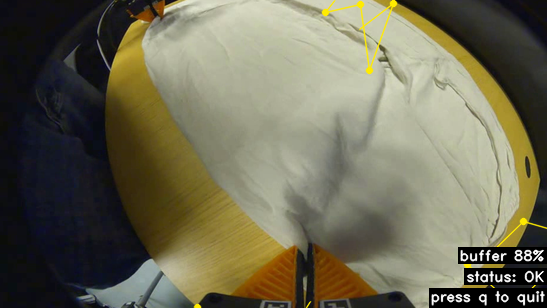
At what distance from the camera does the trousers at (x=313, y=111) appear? 16.7 centimeters
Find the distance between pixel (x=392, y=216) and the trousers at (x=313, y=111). 13.2 centimeters
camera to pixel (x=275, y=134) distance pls 16.3 centimeters
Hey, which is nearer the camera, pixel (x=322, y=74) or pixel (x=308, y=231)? pixel (x=308, y=231)
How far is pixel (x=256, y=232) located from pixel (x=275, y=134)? 9.5 centimeters
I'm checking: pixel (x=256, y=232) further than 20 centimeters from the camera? no
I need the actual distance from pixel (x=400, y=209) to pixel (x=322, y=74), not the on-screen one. 17.2 centimeters
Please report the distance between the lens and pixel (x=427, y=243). 12.7 centimeters
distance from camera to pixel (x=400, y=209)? 14.1 centimeters
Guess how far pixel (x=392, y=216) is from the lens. 13.9 centimeters
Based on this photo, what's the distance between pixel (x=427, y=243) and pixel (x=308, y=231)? 13.3 centimeters
